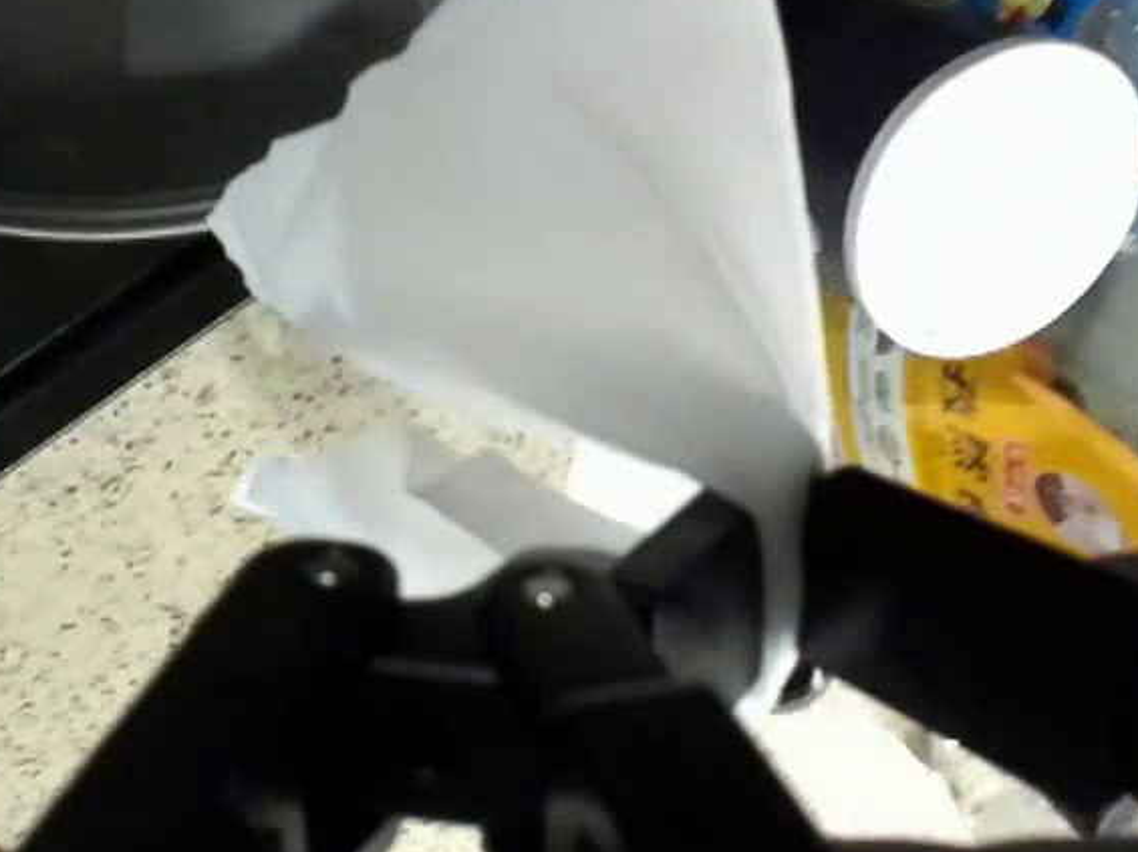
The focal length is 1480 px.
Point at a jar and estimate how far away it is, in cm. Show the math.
Position in the image: (998, 196)
Edge pixels: (880, 326), (988, 21)
Size in pixels = sqrt((988 - 880)^2 + (326 - 21)^2) = 324 px
Actual size ≈ 7.9 cm
Depth = focal length * actual size / size in pixels = 1480 * 7.9 / 324 = 36.1 cm
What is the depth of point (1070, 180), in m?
0.375
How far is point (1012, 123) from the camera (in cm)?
36.2
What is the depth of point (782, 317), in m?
0.158
